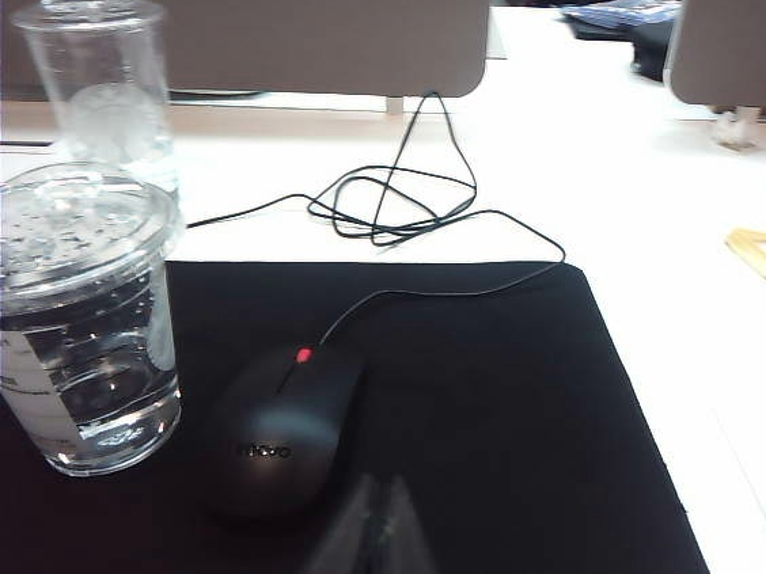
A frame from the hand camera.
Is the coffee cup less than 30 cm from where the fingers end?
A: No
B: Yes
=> B
